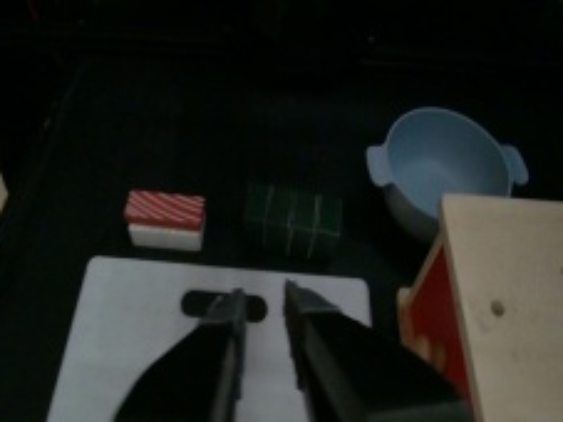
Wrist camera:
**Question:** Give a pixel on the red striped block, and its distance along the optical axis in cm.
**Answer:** [169, 209], 37.3 cm

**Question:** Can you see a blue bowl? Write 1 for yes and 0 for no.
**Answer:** 1

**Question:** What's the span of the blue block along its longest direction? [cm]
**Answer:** blue block not found

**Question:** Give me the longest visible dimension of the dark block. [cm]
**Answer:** 8.8

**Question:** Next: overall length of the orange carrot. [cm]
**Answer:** not visible

